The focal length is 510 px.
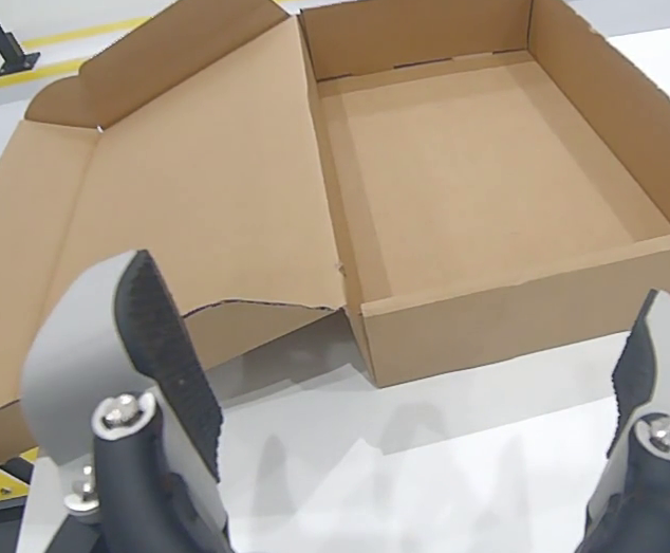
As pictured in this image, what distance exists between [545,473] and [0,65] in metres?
2.128

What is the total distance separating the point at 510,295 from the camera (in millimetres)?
222

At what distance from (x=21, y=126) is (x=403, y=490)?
0.426 metres

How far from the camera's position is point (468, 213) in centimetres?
34.6

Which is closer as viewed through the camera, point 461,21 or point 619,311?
point 619,311

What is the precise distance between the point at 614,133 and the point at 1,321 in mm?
424

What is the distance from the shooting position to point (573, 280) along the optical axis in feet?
0.725

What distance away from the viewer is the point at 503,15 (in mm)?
434

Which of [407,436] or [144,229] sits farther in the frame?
[144,229]

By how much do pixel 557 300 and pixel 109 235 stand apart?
28.5 cm

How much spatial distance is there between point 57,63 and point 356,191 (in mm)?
1775

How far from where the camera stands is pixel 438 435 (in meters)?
0.249

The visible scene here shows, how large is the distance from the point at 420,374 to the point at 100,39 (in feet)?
6.300

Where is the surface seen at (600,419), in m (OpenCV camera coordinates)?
(0.131, 0.071, 0.239)

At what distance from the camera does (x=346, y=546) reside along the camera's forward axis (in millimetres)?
224

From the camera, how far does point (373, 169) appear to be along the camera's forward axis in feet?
1.283

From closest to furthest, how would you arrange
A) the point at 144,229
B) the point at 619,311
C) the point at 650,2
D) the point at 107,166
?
the point at 619,311 → the point at 144,229 → the point at 107,166 → the point at 650,2

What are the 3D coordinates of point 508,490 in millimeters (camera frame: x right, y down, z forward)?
(80, 99, 226)

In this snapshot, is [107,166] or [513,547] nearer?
[513,547]

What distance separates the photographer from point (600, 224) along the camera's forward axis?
31.8 centimetres

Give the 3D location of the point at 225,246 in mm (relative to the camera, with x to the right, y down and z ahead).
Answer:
(-58, -16, 277)

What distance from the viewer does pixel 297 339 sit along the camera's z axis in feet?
0.985

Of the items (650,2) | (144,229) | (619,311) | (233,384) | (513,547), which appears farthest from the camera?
(650,2)
